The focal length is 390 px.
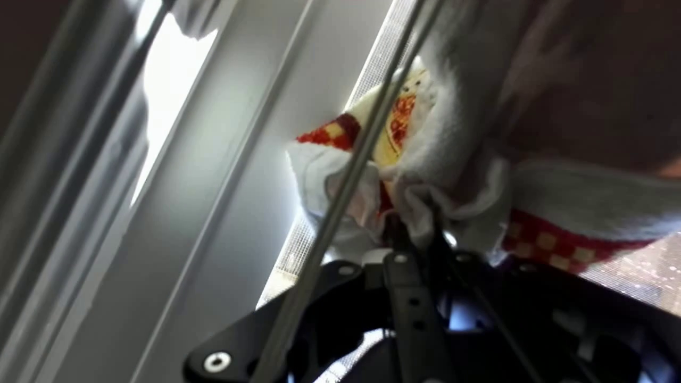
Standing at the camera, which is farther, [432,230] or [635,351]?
[432,230]

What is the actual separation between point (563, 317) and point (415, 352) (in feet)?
0.186

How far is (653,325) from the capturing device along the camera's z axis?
0.095 metres

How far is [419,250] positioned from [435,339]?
62 mm

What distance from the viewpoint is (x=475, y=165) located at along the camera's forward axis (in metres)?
0.152

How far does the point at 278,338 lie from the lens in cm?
9.0

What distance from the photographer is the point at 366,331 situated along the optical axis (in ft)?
0.413

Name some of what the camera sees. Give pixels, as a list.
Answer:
- doubled cord (346, 183)

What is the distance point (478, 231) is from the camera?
6.04 inches

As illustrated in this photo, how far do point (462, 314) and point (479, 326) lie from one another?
0.012 meters

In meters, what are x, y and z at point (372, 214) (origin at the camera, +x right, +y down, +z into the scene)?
(0.011, 0.008, 0.154)

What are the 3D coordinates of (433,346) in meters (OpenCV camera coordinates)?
(0.018, 0.031, 0.080)

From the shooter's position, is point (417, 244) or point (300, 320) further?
point (417, 244)

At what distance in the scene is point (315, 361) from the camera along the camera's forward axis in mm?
107

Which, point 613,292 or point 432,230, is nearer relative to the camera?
point 613,292

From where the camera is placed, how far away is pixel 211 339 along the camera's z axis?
9.1 cm

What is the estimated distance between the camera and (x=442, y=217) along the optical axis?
151mm

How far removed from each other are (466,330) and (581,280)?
0.143ft
